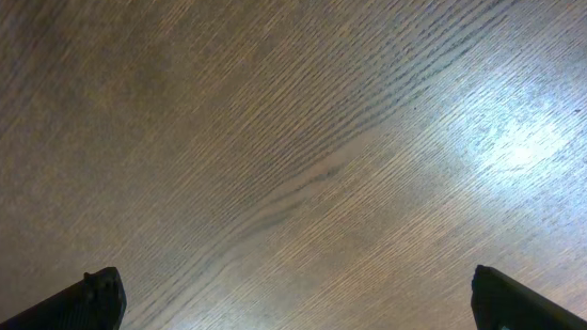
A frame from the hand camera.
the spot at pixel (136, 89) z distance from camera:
0.21m
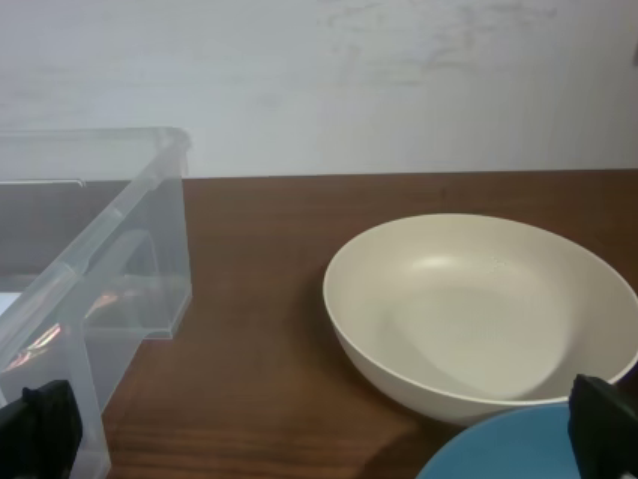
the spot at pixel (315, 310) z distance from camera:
0.39m
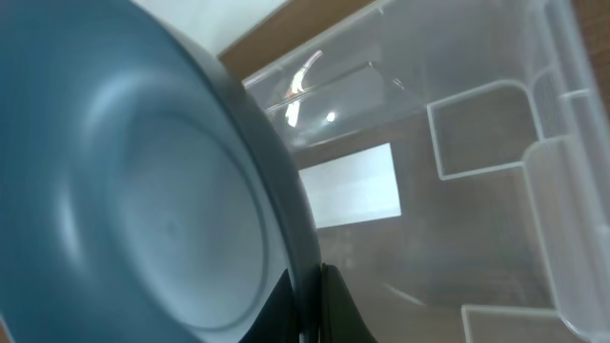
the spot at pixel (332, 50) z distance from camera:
0.32m
